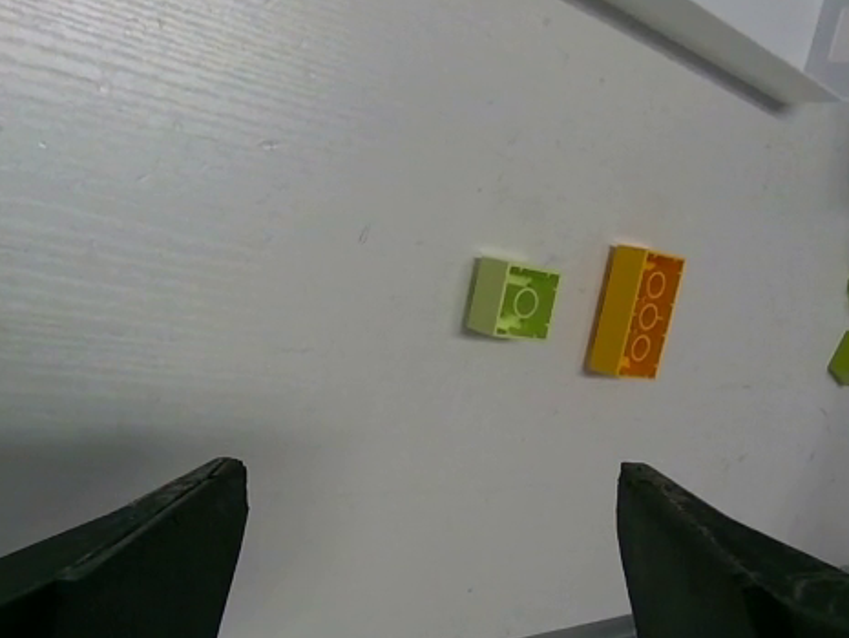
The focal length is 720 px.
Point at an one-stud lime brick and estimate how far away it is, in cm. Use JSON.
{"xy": [513, 297], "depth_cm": 30.6}
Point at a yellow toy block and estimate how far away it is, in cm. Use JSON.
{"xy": [643, 278], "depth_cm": 35.3}
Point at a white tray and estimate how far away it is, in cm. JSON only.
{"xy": [756, 13], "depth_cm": 37.0}
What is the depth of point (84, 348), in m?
0.232
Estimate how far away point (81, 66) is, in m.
0.210
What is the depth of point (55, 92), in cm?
20.9
